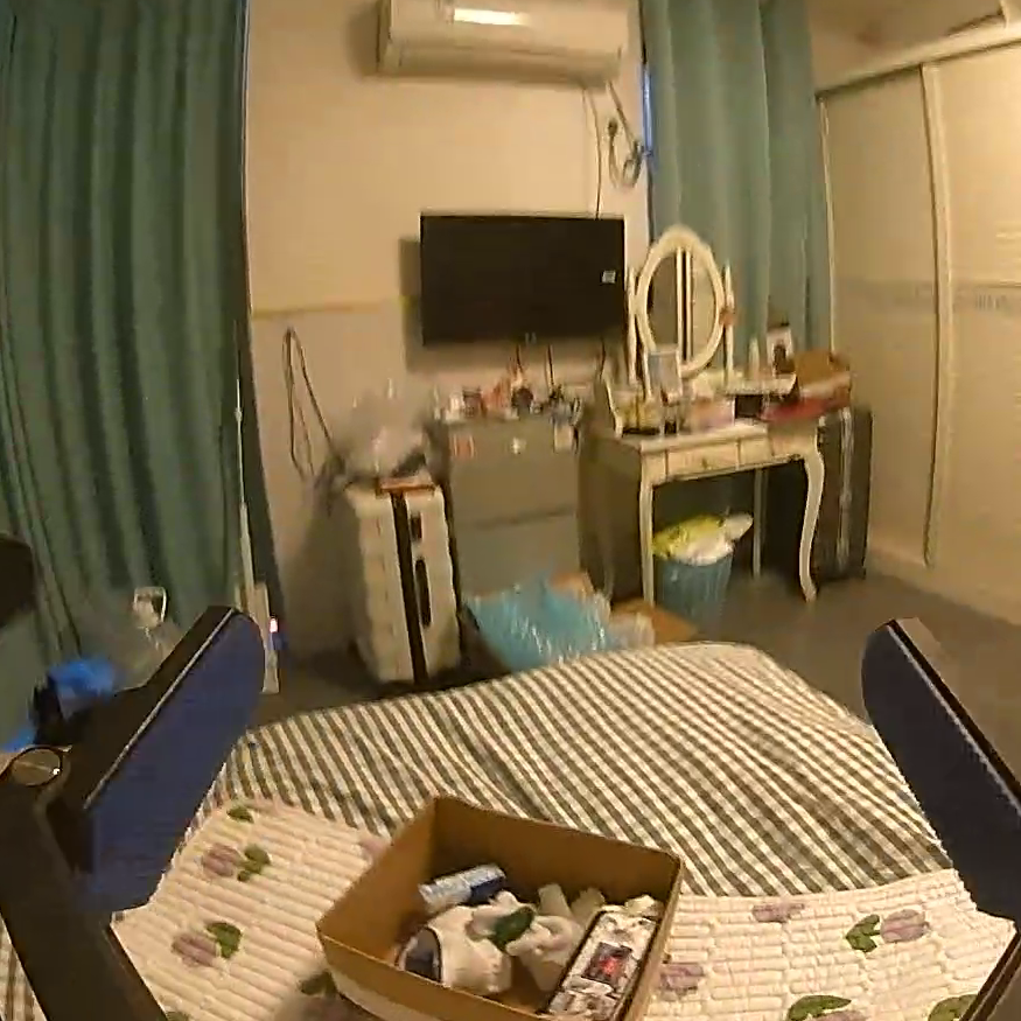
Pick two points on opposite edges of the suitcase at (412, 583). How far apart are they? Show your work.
True size ≈ 30.1 cm
Edge pixels: (349, 588), (453, 581)
Apparent size = sqrt((453 - 349)^2 + (588 - 581)^2) = 104 px
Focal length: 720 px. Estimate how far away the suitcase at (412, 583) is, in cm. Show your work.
Depth = focal length * true size / apparent size = 720 * 30.1 / 104 = 208.4 cm
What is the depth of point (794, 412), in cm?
242.5
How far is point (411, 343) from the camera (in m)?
2.297
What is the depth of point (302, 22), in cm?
204.5
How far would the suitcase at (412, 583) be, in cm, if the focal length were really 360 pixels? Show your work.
Depth = focal length * true size / apparent size = 360 * 30.1 / 104 = 104.2 cm
